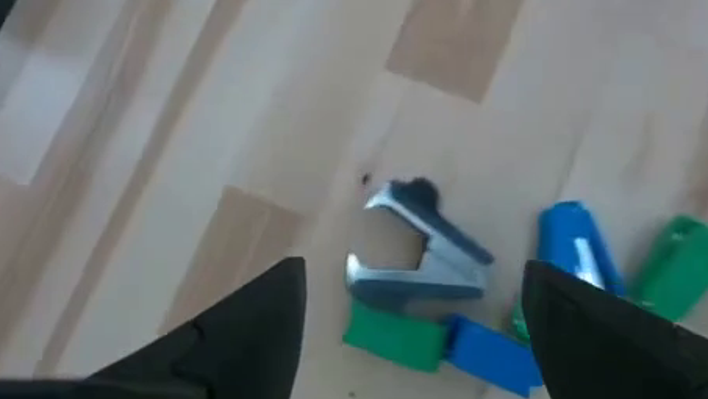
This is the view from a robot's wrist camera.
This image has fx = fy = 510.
**Relative to the blue mini stapler @ [574, 248], which way, right or left in the camera view, is the gripper's sideways misalignment?**
Left

**Someone behind the camera is looking at the blue mini stapler @ [574, 248]. Which way should they turn their head to see the silver staple remover, left or right?**
Left

**From the camera's view, does putting your hand on the right side of the green mini stapler @ [682, 262] and pushing move the green mini stapler @ [682, 262] toward the silver staple remover?**
Yes

